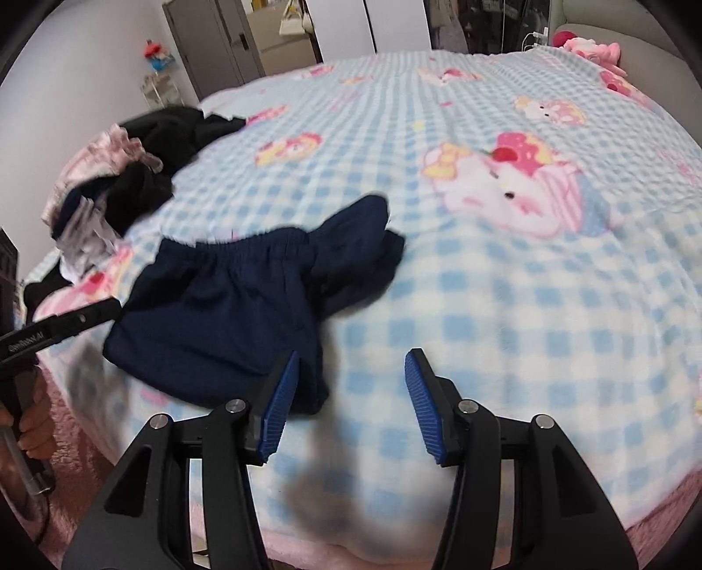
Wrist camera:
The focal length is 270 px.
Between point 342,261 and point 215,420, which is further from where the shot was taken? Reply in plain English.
That would be point 342,261.

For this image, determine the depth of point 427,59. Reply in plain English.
Estimated at 703 millimetres.

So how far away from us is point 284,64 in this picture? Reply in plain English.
I'd estimate 1527 millimetres.

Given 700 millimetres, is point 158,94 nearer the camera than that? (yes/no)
no

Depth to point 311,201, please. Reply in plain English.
That's 244 millimetres.

